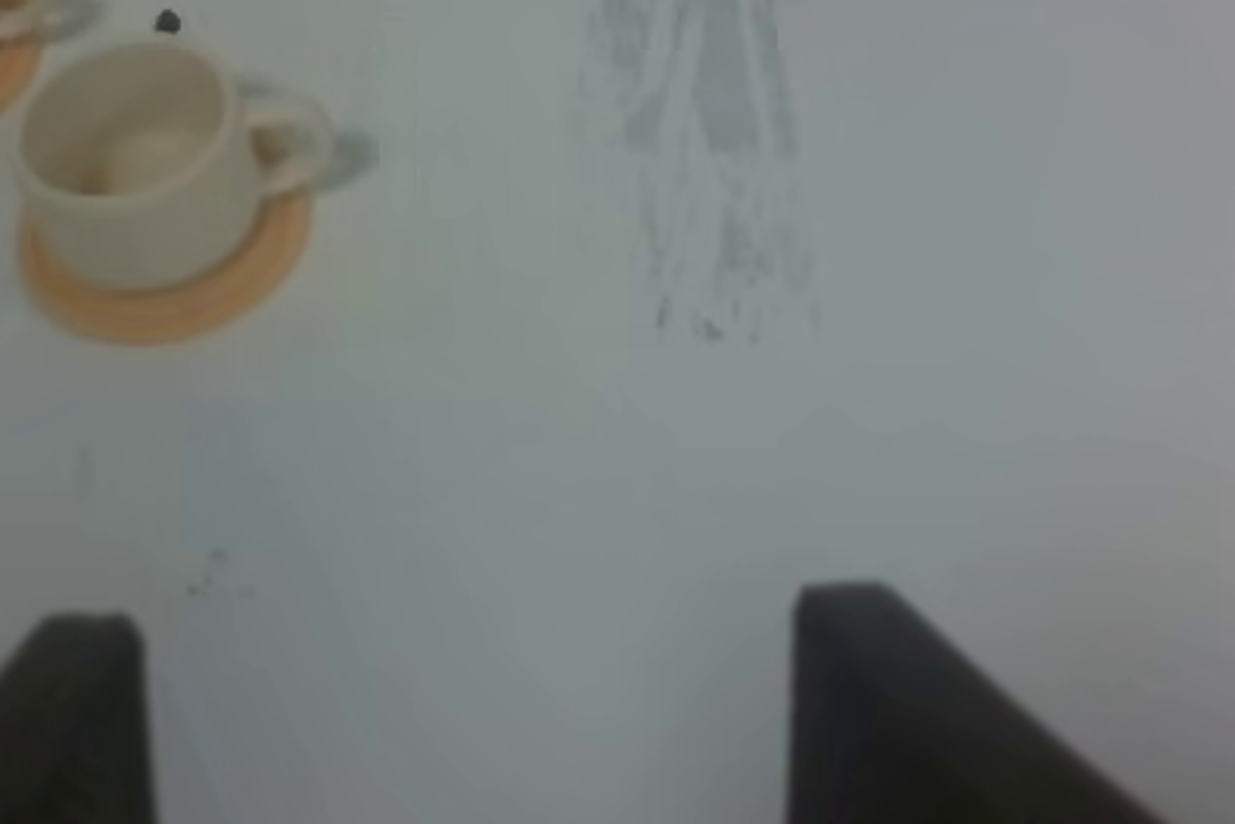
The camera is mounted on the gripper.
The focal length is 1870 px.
The white teacup at (107, 153) is roughly 6 cm across.
